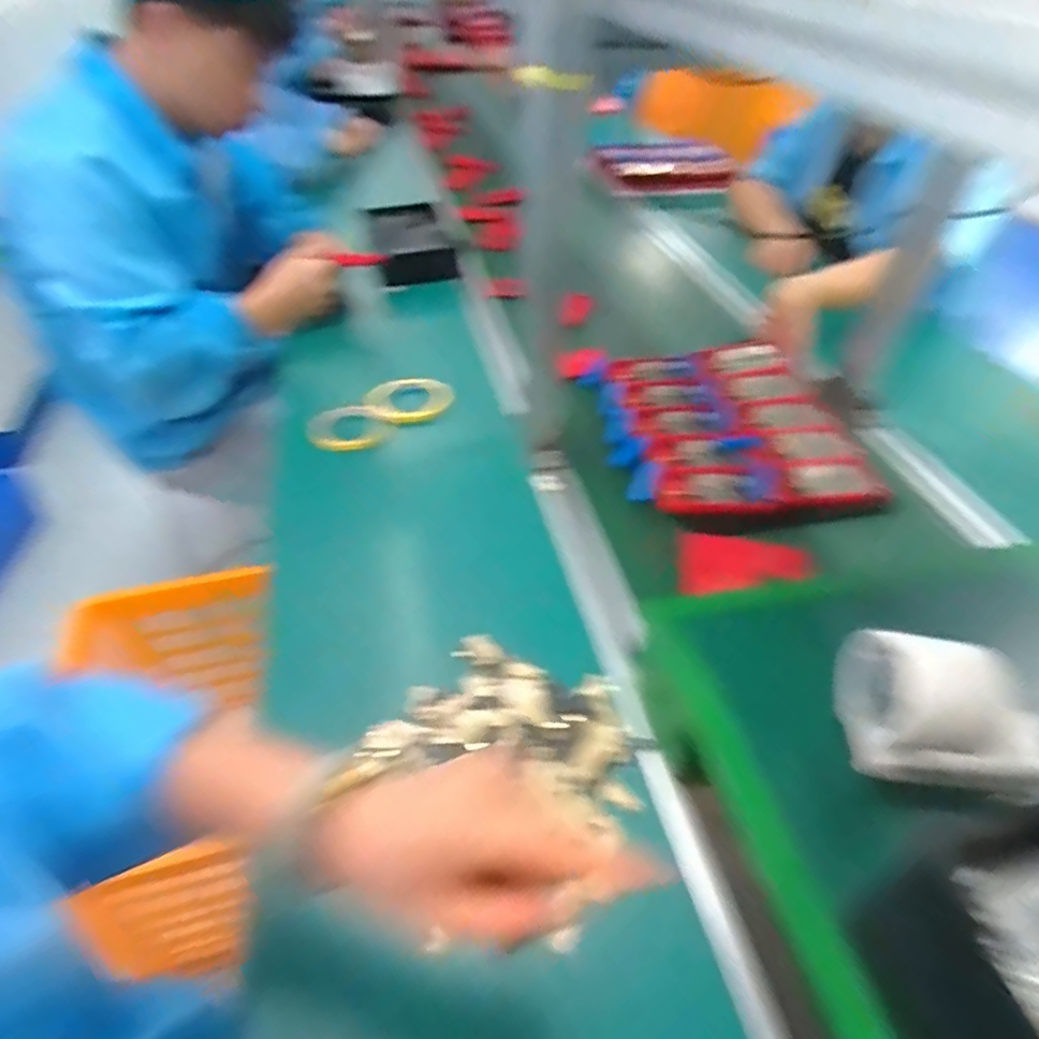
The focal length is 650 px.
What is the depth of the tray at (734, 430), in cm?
82.1
